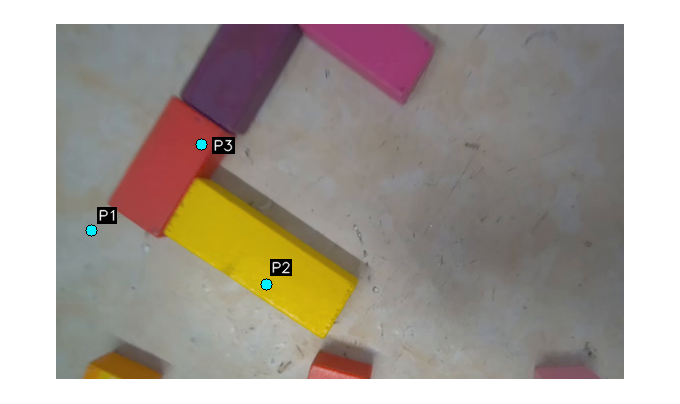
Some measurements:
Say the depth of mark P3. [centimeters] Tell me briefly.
The distance between the lens and mark P3 is 17.3 cm.
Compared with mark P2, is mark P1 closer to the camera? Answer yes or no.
No
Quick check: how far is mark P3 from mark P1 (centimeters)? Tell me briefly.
From mark P3 to mark P1 it is 7.6 cm.
